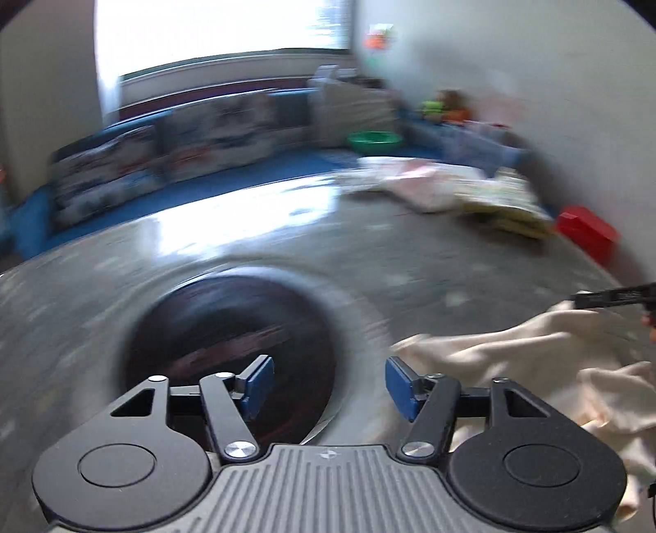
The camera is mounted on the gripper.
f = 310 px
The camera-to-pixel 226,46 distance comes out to 1.83 meters.
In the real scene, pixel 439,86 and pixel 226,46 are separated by 1.74 meters, point to point.
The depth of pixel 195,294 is 0.32 meters.
